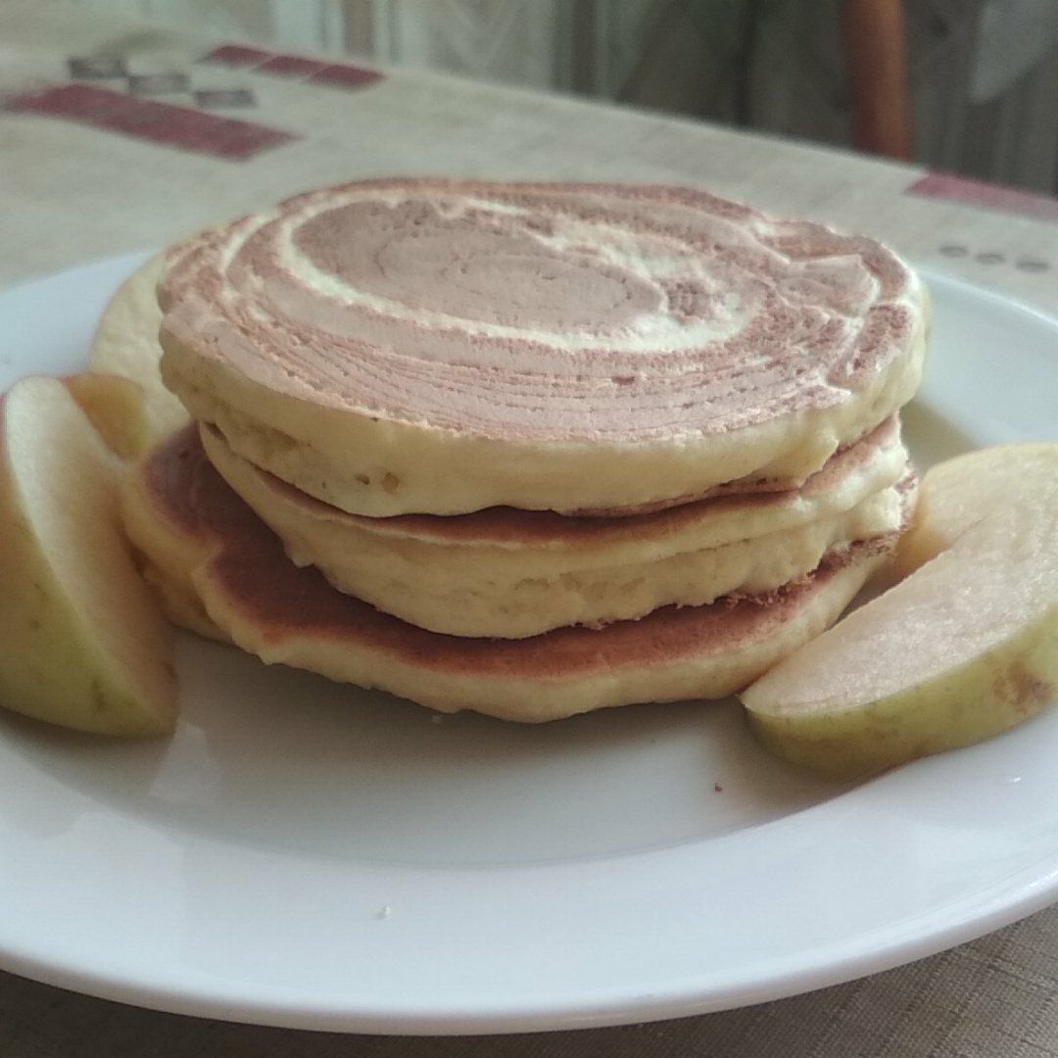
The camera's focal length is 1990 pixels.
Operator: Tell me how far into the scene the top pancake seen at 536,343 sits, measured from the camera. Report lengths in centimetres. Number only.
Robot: 28.9
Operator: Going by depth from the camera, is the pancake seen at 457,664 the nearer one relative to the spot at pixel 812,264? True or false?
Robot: true
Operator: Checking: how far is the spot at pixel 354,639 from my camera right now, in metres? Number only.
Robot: 0.280
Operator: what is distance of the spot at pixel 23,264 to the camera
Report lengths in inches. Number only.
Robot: 16.6
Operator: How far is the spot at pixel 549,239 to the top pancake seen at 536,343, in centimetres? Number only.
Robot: 4.5
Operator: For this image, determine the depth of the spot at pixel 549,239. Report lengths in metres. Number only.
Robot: 0.329
